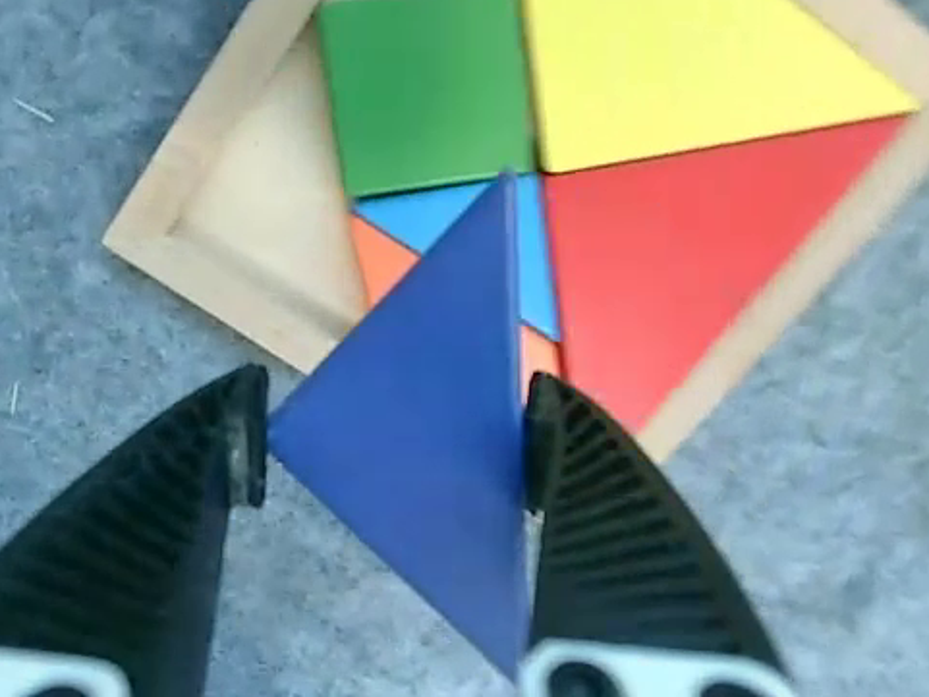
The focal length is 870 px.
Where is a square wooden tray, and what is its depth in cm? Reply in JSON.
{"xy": [261, 184], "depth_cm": 17.1}
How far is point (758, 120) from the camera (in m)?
0.159
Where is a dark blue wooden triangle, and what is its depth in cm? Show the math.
Position in the image: (429, 379)
Edges: (269, 432), (522, 429)
Apparent size = √((522 − 269)² + (432 − 429)²) = 253 px
Real size ≈ 3.3 cm
Distance = focal length × real size ÷ apparent size = 870 × 3.3 ÷ 253 = 11.3 cm
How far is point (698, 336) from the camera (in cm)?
17.1
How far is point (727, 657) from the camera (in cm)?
7.6
